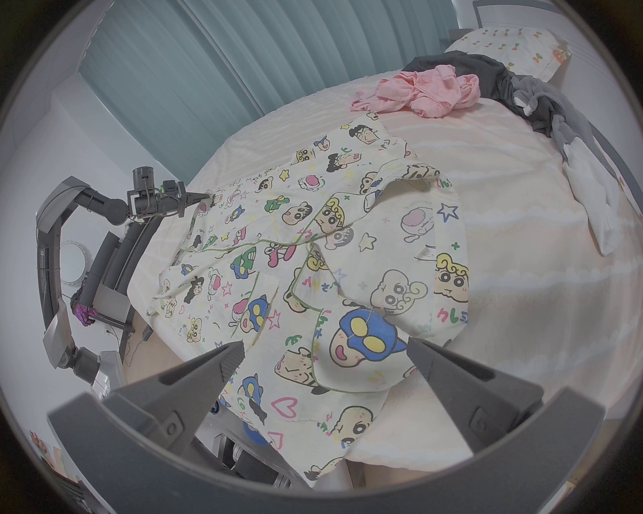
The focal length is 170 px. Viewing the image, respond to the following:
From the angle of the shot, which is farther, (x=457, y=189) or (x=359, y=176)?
(x=359, y=176)

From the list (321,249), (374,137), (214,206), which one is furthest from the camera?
(214,206)

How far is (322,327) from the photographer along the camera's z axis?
5.38 inches

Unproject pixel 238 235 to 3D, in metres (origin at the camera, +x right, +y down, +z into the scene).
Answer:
(-0.151, -0.039, 0.296)

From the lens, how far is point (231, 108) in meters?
1.11

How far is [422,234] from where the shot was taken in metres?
0.16

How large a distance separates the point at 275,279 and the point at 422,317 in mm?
163

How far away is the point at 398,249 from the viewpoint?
16.4 centimetres

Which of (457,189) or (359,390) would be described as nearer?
(359,390)

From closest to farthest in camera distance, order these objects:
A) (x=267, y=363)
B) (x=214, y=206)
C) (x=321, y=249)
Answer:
(x=267, y=363)
(x=321, y=249)
(x=214, y=206)

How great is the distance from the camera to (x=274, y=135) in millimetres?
578

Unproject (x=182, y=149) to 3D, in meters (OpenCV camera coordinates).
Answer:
(-1.555, -1.207, 1.409)

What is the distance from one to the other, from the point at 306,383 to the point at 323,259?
129mm

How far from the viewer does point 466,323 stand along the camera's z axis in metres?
0.11

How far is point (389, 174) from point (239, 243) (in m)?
0.25

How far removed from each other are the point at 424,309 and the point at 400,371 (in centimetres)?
5.6

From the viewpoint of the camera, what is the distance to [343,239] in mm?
203

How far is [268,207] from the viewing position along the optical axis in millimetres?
289

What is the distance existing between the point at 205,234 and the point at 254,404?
375 millimetres

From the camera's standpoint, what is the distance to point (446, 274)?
5.22 inches

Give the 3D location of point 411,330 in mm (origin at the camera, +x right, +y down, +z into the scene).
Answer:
(74, 60, 126)

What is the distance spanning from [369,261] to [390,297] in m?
0.04

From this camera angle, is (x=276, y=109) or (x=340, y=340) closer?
(x=340, y=340)
